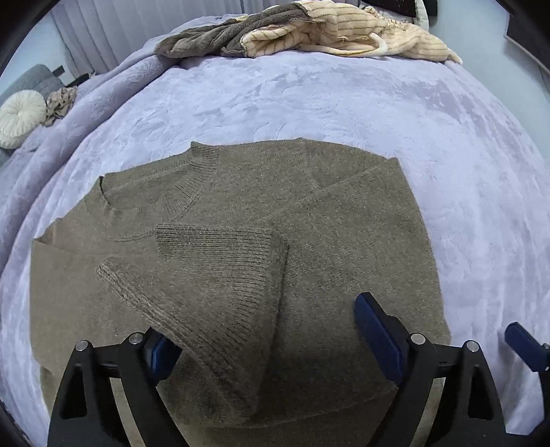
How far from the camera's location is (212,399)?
0.09 meters

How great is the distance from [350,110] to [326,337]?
0.735 ft

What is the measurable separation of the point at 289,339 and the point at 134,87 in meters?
0.56

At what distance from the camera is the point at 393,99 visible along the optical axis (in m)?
0.22

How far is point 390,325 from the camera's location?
74 mm

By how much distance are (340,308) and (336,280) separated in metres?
0.02

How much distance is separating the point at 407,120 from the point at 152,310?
28.9 cm

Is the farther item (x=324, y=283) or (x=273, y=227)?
(x=273, y=227)

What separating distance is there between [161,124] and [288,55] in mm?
251

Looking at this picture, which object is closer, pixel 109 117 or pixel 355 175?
pixel 355 175

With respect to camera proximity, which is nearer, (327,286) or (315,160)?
(327,286)

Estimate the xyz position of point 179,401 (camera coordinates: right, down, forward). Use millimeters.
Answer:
(-60, 108, 88)

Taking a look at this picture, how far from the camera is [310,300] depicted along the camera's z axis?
0.407ft

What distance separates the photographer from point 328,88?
0.22m

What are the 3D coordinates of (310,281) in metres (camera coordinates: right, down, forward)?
(0.022, 0.036, 0.129)

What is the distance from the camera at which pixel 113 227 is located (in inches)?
6.69

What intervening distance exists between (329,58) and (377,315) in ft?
1.22

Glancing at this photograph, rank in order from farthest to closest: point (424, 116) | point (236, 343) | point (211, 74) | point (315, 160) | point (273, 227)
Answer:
point (211, 74), point (424, 116), point (315, 160), point (273, 227), point (236, 343)

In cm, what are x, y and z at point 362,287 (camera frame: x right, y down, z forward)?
(5.4, 4.0, 12.1)

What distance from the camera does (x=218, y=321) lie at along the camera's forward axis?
0.08 meters

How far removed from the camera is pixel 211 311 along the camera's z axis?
8.3 centimetres

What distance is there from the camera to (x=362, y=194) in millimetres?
152

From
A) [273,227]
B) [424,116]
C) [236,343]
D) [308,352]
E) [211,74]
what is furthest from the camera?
[211,74]
